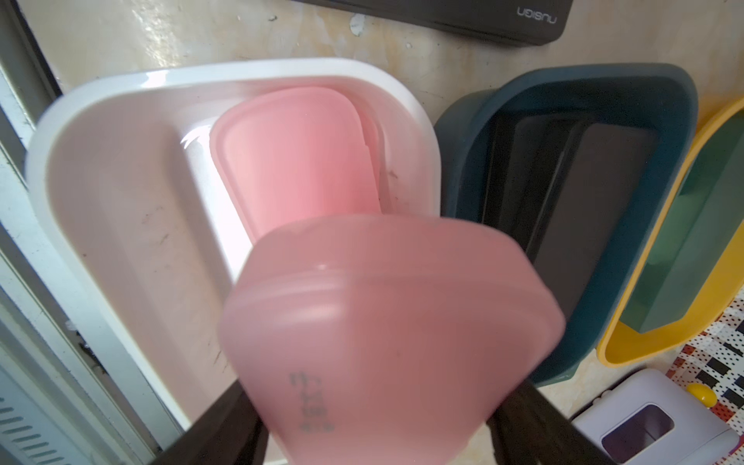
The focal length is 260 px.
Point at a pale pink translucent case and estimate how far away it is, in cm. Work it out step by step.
Position in the image: (290, 152)
Endpoints: (221, 177), (376, 140)
Size in the image = √((376 - 221)² + (177 - 140)²) = 159 px
Actual size ≈ 7.9 cm
Distance from the camera = focal length × actual size / size in the image = 260 × 7.9 / 159 = 12.9 cm
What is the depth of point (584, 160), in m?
0.16
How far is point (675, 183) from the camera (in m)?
0.18
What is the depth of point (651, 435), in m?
0.39
